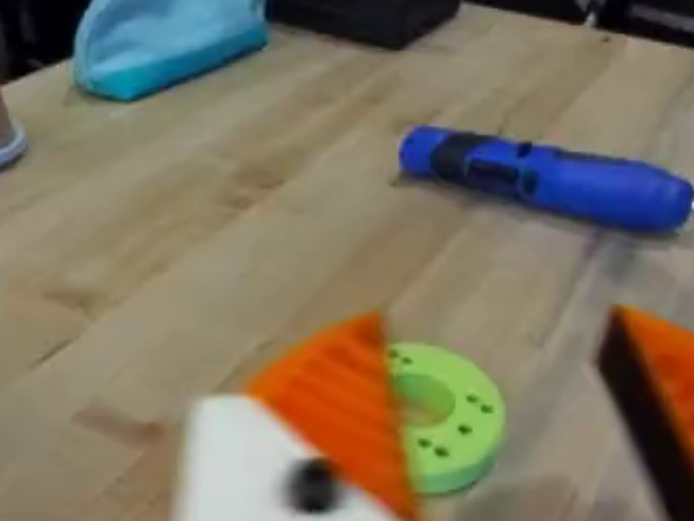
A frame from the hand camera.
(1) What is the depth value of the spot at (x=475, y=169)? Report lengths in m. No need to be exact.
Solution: 0.56 m.
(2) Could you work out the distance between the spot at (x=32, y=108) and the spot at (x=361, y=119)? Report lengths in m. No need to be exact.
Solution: 0.29 m.
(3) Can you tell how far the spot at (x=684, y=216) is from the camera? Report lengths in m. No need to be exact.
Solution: 0.53 m.
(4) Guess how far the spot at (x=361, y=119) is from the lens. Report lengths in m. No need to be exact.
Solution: 0.68 m.
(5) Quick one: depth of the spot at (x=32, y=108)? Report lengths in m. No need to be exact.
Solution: 0.66 m.
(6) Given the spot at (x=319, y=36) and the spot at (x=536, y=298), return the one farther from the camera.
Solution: The spot at (x=319, y=36).
